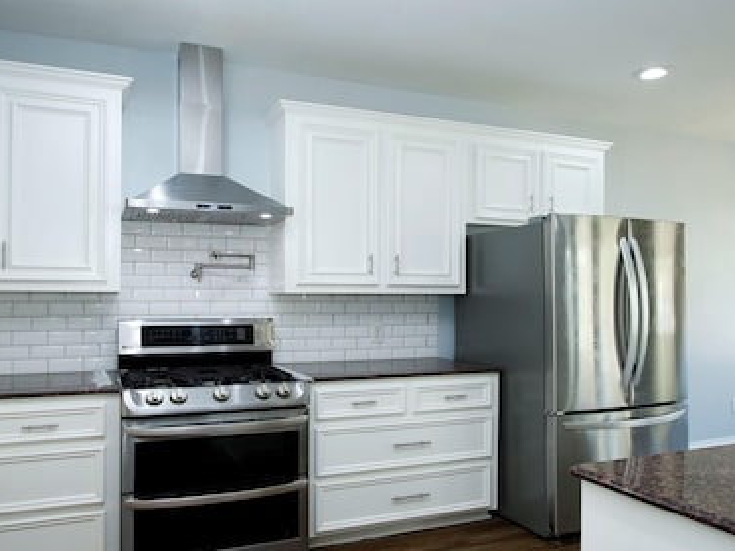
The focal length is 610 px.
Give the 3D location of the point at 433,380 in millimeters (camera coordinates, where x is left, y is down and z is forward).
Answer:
(-352, 569, 3299)

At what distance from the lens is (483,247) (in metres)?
3.70

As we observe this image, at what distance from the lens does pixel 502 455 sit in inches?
138

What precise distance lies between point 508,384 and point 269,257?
153cm

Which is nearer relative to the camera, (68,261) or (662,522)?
(662,522)

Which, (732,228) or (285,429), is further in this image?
(732,228)

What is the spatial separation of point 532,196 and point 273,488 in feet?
7.91

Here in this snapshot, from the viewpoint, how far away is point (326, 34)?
309cm

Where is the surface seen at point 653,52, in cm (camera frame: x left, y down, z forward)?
(-152, -119, 341)

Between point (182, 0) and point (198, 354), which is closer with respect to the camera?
point (182, 0)

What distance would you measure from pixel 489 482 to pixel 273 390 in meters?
1.45

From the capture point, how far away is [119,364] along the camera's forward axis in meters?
3.06

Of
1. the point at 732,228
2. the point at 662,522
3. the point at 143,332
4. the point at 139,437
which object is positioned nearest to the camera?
the point at 662,522

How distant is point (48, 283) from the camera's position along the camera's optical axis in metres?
2.68

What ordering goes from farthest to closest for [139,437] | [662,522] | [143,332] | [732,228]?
1. [732,228]
2. [143,332]
3. [139,437]
4. [662,522]

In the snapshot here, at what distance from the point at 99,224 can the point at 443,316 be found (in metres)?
2.23

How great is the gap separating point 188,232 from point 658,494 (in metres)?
2.67

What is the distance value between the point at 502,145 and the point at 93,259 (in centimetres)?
248

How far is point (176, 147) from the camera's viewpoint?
328 cm

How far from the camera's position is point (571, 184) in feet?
13.4

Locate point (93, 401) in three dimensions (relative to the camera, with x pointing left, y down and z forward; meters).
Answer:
(1.16, 0.54, 2.48)

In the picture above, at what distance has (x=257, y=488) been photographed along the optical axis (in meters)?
2.69

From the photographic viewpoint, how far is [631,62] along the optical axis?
139 inches
